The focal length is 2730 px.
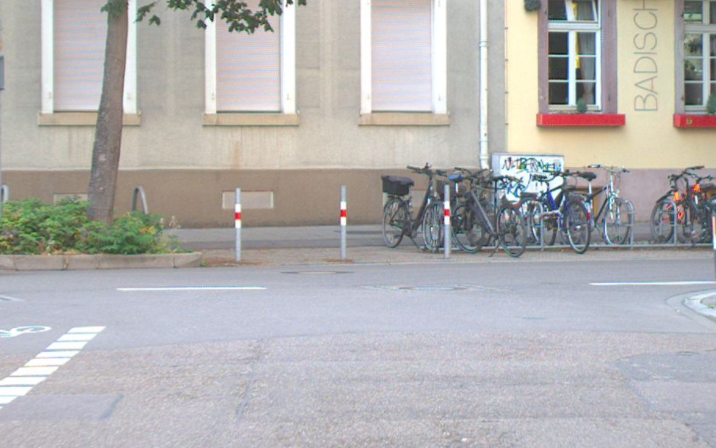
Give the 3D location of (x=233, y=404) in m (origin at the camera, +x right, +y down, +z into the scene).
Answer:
(-0.71, 1.02, 15.59)

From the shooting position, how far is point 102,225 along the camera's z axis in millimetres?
34060

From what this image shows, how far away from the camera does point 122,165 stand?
1355 inches

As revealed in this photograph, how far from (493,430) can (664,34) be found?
30.2 metres

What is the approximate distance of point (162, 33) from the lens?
4060cm

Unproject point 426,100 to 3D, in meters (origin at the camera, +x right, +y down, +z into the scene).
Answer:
(1.07, -1.90, 42.33)

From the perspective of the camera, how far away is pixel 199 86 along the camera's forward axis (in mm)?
40806

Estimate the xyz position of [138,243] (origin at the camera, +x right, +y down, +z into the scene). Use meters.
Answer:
(-2.71, 0.24, 33.66)

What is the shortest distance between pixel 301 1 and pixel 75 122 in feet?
17.9

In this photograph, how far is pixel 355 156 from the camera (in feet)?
137

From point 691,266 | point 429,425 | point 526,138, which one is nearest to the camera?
point 429,425

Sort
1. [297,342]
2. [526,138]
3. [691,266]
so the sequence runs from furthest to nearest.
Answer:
1. [526,138]
2. [691,266]
3. [297,342]

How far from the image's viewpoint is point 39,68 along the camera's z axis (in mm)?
39911

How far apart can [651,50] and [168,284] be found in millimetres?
17749

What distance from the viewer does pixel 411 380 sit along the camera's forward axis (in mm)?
16874

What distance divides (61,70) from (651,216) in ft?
29.2

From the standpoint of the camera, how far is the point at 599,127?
4333cm

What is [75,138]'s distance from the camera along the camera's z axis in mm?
40129

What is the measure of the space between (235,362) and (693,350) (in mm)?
3576

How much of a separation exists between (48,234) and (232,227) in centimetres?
739

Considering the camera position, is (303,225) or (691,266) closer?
(691,266)

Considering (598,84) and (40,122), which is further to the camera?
(598,84)

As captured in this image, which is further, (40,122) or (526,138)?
(526,138)
